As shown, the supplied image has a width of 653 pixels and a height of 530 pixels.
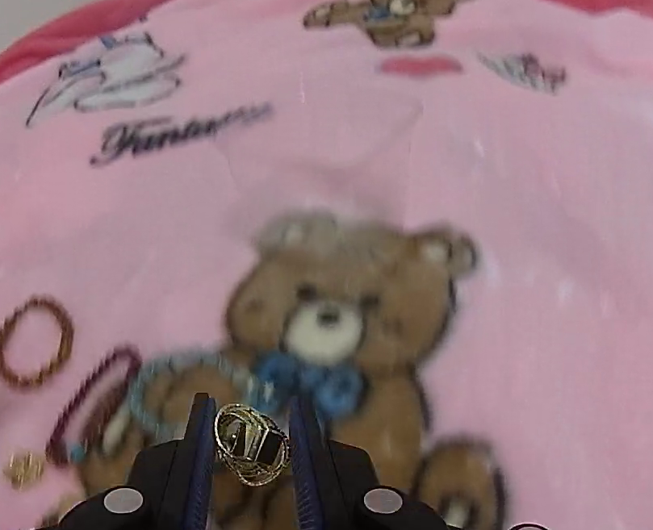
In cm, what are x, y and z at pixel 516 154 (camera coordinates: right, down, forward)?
(14.2, -8.1, 34.4)

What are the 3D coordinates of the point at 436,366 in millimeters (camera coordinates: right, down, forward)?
(52, 46, 225)

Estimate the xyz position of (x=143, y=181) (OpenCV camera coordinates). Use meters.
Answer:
(-0.141, -0.066, 0.366)

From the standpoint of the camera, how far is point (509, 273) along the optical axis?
0.865 ft

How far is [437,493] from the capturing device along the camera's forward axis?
181 millimetres

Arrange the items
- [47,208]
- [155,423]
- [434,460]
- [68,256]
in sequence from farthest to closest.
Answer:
[47,208], [68,256], [155,423], [434,460]

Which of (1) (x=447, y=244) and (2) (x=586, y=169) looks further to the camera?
(2) (x=586, y=169)

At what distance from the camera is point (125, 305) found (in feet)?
0.90

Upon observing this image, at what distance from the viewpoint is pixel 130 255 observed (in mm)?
307

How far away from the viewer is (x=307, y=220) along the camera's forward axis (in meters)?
0.32

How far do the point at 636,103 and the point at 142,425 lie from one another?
0.48m

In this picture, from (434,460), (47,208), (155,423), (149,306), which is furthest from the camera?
(47,208)

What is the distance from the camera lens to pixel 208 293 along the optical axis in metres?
0.28

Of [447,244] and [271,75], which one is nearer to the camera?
[447,244]

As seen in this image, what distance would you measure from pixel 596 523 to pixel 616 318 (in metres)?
0.11

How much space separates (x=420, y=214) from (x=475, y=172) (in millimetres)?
60

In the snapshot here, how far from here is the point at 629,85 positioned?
1.396ft

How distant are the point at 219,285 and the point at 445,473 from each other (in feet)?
0.54

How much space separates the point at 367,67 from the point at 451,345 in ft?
1.08

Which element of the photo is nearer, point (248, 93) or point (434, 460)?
point (434, 460)

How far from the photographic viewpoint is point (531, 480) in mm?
178

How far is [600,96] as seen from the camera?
1.332 ft

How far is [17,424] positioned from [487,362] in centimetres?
24.0
